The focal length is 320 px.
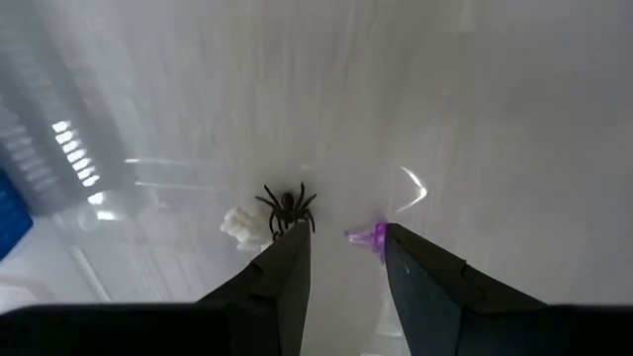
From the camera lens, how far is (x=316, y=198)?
0.16 m

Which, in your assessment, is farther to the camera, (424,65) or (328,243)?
(328,243)

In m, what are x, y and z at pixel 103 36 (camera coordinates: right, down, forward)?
(-0.089, -0.060, 0.131)

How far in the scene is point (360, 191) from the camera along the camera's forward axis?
150 millimetres

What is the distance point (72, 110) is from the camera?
6.07 inches

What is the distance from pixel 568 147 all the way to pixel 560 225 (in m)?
0.04

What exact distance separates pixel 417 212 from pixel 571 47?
83 mm

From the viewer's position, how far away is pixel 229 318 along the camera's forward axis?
35mm

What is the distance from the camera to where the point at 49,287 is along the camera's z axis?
0.829 ft

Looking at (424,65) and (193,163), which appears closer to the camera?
(424,65)

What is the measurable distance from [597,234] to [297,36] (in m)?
0.15

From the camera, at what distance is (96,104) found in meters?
0.15

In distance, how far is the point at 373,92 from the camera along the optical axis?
12.3 cm

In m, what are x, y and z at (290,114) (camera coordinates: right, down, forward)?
(-0.012, -0.028, 0.135)

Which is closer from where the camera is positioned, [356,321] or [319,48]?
[319,48]

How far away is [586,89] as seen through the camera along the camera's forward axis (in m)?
0.11

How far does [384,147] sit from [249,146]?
6.1cm

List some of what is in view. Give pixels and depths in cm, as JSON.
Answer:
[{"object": "black spider", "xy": [288, 207], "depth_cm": 15.9}]
